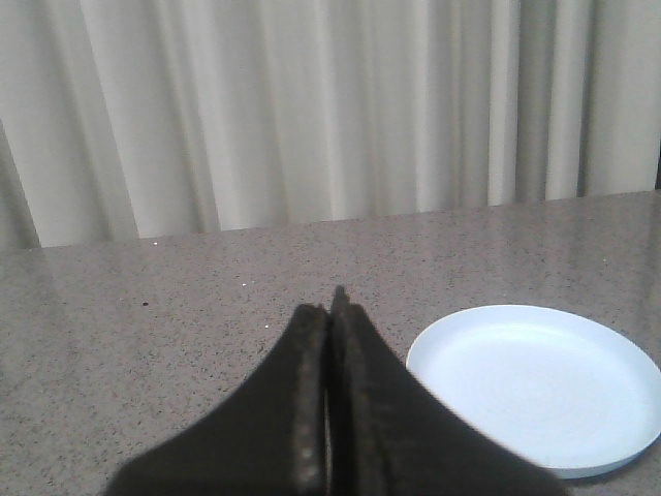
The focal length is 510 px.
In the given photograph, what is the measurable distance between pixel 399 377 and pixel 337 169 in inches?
26.46

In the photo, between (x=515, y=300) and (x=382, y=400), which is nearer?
(x=382, y=400)

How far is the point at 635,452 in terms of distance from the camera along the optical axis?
321 millimetres

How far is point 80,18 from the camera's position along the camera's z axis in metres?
0.687

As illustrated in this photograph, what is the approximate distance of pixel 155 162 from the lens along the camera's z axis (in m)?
0.759

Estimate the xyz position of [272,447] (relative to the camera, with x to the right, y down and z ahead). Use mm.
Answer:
(-7, 28, 64)

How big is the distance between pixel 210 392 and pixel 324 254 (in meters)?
0.271

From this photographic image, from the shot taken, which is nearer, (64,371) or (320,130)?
(64,371)

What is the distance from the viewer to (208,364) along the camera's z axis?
0.472 meters

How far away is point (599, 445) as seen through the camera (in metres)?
0.343

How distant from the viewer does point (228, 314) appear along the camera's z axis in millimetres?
552

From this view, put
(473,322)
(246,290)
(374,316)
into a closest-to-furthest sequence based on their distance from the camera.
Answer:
(473,322)
(374,316)
(246,290)

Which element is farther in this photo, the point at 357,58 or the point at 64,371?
the point at 357,58

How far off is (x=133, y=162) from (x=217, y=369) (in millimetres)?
406

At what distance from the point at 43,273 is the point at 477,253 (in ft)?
1.934

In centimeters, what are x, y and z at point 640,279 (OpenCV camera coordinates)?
(32.0, 5.6, 52.8)

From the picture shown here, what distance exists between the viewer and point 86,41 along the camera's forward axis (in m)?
0.700

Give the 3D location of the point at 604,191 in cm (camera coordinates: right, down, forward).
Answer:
(41.7, -5.1, 78.0)

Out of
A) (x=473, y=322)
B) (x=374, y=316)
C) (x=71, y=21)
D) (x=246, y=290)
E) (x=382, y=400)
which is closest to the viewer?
(x=382, y=400)

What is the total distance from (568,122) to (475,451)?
2.482 feet

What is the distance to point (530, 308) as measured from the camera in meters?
0.466

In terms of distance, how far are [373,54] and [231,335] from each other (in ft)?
1.425

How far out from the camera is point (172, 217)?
79.6 cm
